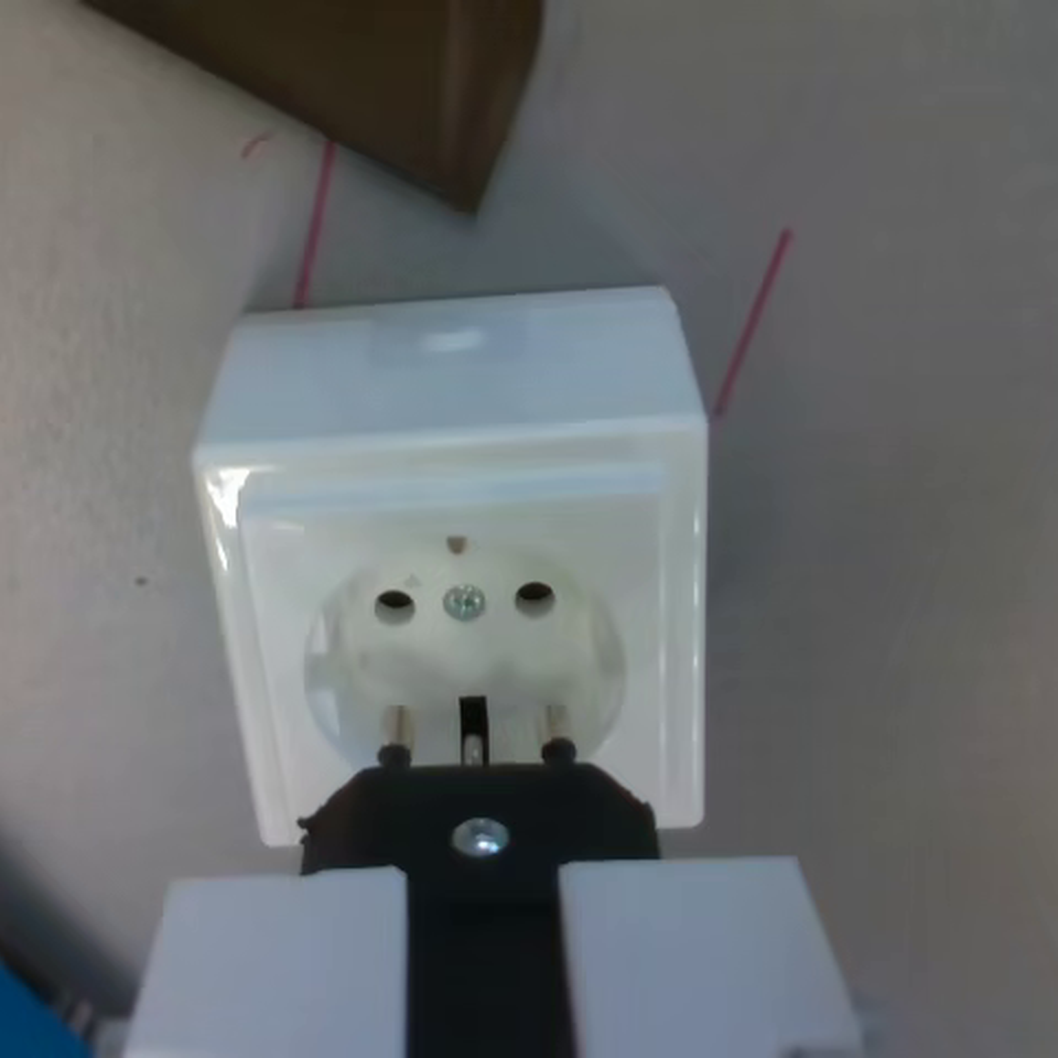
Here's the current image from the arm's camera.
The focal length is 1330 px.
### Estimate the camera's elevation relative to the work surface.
~18.7 centimetres

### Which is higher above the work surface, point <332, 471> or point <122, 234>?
point <332, 471>

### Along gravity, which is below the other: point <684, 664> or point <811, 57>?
point <811, 57>

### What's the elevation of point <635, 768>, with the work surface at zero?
~4.9 centimetres

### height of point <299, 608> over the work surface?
~5.1 centimetres

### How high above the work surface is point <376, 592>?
~3.7 centimetres

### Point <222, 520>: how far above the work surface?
~5.1 centimetres

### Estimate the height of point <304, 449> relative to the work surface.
~5.1 centimetres

